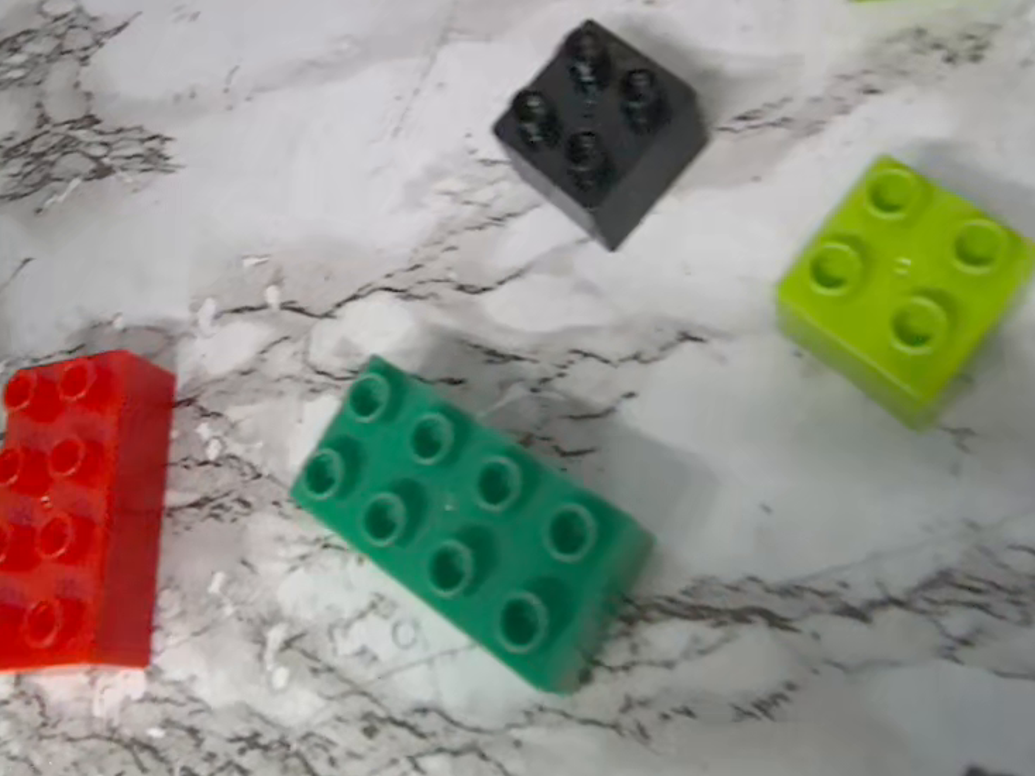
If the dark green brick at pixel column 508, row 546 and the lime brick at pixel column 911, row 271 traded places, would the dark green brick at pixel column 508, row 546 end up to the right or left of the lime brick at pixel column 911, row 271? Right.
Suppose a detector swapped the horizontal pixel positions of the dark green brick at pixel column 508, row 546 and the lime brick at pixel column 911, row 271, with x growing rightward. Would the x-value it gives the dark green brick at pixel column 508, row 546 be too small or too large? Too large.
